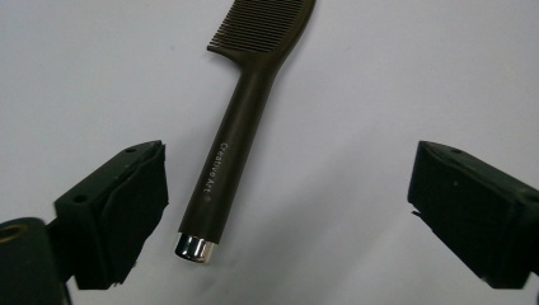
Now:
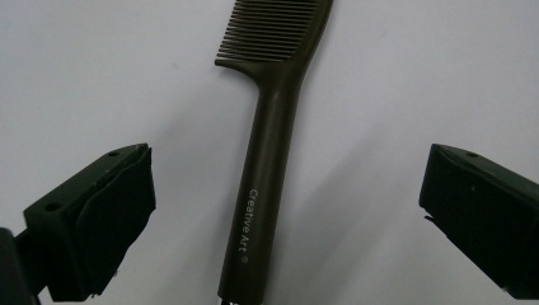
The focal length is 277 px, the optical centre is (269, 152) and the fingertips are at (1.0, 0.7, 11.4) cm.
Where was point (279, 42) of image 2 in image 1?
[263, 38]
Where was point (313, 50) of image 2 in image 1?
[291, 47]
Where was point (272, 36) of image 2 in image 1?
[258, 32]
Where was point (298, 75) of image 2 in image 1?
[275, 64]
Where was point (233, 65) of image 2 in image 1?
[222, 52]
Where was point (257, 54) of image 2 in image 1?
[243, 45]
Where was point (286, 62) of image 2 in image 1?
[267, 53]
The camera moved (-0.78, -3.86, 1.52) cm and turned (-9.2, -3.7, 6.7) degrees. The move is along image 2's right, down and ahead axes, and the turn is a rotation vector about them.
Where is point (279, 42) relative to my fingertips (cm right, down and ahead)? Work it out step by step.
In image 1: (263, 38)
Lens distortion: small
With the camera's turn undone = (263, 38) rotated by (9.2, 3.7, -6.7) degrees = (264, -17)
Disparity in y = -17 - 42 = -59 px
Pixels from centre = -17 - 152 = -169 px
Depth = (focal length * move down - pixels from centre * move ahead) / disparity = (277 * (-3.86) - (-169) * 1.52) / (-59) = (-1069.22 - (-256.88)) / (-59) = -812.34 / (-59) = 13.8 cm
Right of the camera = (x - centre x) * depth / focal length = (279 - 269) * 13.8 / 277 = 0.5 cm
Down from the camera = (y - centre y) * depth / focal length = (42 - 152) * 13.8 / 277 = -5.5 cm
From the fingertips = (right, down, depth) - fingertips = (0.5, -5.5, 13.8) - (1.0, 0.7, 11.4) = (-0.5, -6.2, 2.4) cm
If I closed now, would that point be between the fingertips? no
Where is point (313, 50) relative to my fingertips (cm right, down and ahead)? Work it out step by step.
In image 1: (291, 47)
Lens distortion: small
With the camera's turn undone = (291, 47) rotated by (9.2, 3.7, -6.7) degrees = (295, -12)
Disparity in y = -12 - 50 = -62 px
Pixels from centre = -12 - 152 = -164 px
Depth = (focal length * move down - pixels from centre * move ahead) / disparity = (277 * (-3.86) - (-164) * 1.52) / (-62) = (-1069.22 - (-249.28)) / (-62) = -819.94 / (-62) = 13.2 cm
Right of the camera = (x - centre x) * depth / focal length = (313 - 269) * 13.2 / 277 = 2.1 cm
Down from the camera = (y - centre y) * depth / focal length = (50 - 152) * 13.2 / 277 = -4.9 cm
From the fingertips = (right, down, depth) - fingertips = (2.1, -4.9, 13.2) - (1.0, 0.7, 11.4) = (1.1, -5.6, 1.8) cm
If I closed now, would that point be between the fingertips? no
